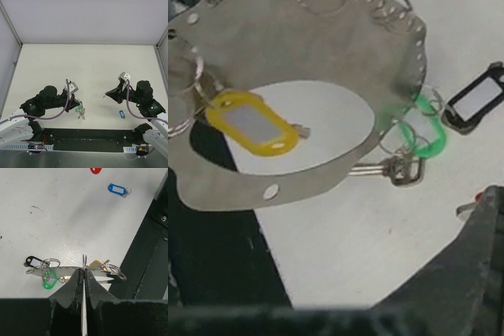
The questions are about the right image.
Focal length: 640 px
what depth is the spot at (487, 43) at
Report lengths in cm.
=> 39.0 centimetres
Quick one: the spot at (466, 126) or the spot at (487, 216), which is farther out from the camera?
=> the spot at (466, 126)
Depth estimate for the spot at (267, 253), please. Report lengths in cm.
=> 41.3 centimetres
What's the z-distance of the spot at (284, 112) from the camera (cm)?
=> 44.3 centimetres
